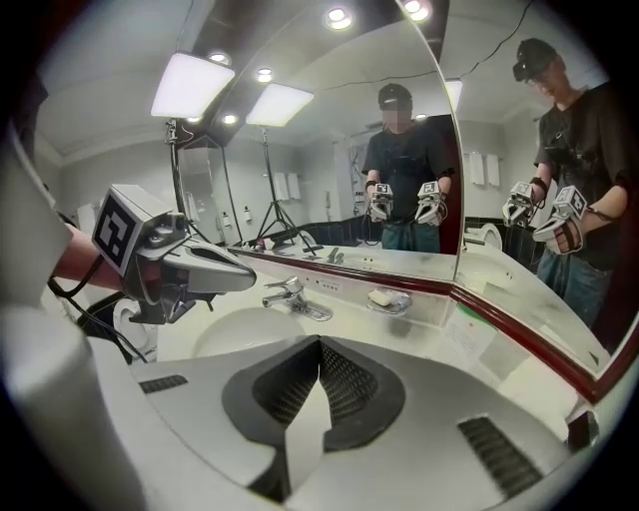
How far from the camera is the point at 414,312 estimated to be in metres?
0.35

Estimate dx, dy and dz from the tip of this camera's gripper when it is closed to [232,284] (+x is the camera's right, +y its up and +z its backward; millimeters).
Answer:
(-92, 23, -45)

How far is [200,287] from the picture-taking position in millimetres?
130

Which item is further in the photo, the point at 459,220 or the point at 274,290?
the point at 459,220

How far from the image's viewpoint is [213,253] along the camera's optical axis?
179 millimetres

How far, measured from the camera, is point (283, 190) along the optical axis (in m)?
1.86

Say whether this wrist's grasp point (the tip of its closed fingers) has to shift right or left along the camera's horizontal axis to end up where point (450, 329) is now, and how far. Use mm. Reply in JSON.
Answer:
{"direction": "right", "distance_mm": 250}

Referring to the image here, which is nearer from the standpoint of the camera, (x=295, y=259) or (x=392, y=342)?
(x=392, y=342)

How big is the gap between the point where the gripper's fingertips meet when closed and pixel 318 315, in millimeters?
379

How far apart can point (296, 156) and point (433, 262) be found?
2218mm

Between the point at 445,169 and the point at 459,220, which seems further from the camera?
the point at 459,220

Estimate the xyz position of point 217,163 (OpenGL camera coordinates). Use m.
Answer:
(-1.096, 0.999, -1.243)

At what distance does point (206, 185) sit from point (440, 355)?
254.0 centimetres

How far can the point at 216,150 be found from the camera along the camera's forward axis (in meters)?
1.19

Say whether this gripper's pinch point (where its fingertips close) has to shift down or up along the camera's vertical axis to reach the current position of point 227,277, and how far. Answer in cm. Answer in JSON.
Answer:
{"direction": "up", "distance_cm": 3.1}

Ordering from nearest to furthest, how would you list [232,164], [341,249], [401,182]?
[401,182] < [341,249] < [232,164]

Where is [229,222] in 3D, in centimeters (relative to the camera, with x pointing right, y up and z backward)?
(-101.7, 39.5, -148.8)

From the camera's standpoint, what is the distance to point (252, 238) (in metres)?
1.64

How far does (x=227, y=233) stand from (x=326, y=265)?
4.923 ft

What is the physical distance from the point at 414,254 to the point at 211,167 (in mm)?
1989

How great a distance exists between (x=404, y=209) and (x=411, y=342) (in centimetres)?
77.3

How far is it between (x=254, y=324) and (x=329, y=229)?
188.5 cm

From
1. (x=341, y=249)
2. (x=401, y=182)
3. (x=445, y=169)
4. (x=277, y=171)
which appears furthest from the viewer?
(x=277, y=171)

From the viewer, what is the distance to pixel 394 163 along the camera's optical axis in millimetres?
745

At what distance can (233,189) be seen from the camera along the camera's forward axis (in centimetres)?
141.5

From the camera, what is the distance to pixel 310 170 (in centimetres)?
202.0

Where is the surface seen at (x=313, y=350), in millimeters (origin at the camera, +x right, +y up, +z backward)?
(-5, -63, -92)
